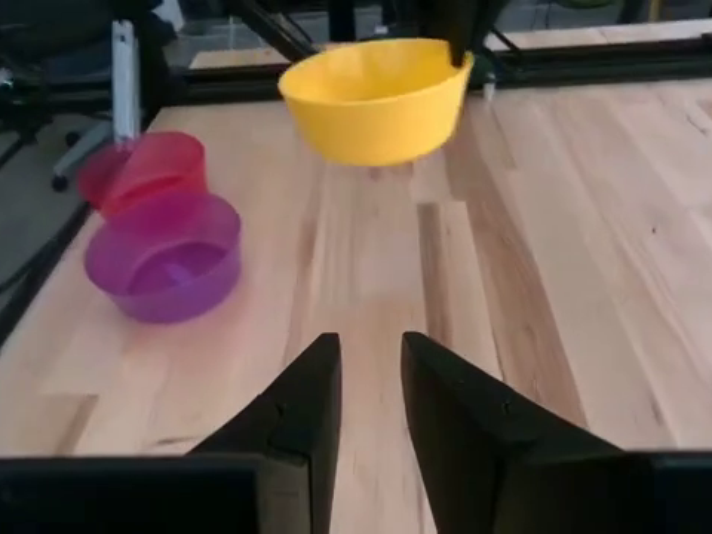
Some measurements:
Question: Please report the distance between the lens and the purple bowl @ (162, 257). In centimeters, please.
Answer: 41.8cm

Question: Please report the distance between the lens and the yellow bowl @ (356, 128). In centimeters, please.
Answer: 26.8cm

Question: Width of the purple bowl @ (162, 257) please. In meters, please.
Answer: 0.118m

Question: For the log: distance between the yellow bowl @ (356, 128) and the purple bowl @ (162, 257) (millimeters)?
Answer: 230mm

